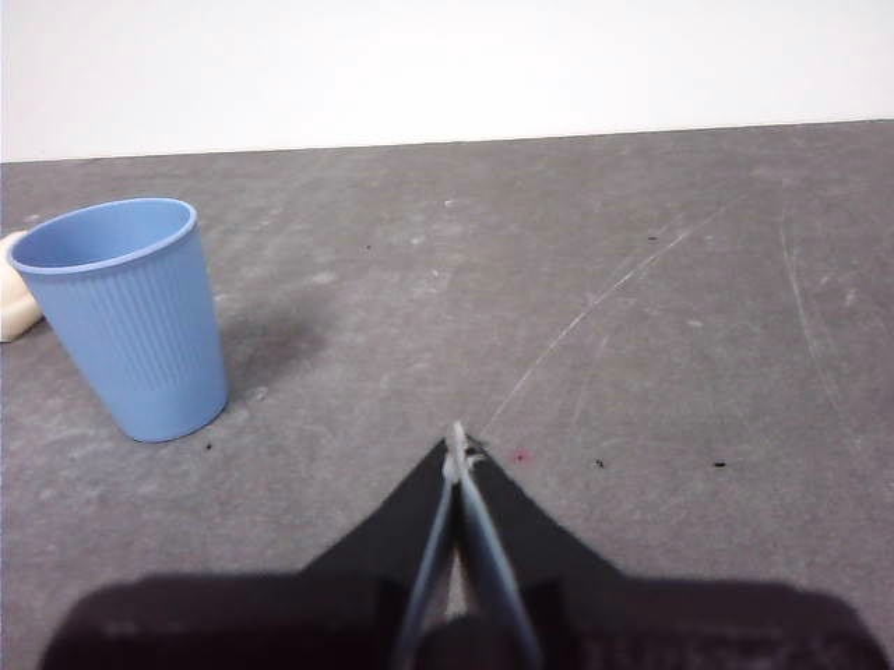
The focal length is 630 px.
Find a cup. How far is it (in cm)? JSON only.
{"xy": [125, 314], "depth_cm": 25.6}
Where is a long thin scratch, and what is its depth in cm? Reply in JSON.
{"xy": [570, 328], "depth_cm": 39.0}
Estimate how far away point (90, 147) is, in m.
0.775
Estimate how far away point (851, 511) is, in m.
0.259
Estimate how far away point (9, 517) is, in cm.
29.4
